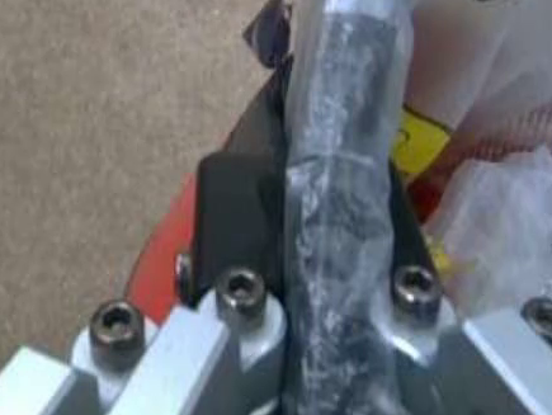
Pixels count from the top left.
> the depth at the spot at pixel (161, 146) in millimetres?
The depth is 510 millimeters.
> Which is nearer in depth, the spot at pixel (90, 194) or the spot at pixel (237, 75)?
The spot at pixel (90, 194) is closer.
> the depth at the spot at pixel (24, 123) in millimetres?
I'd estimate 472 millimeters.
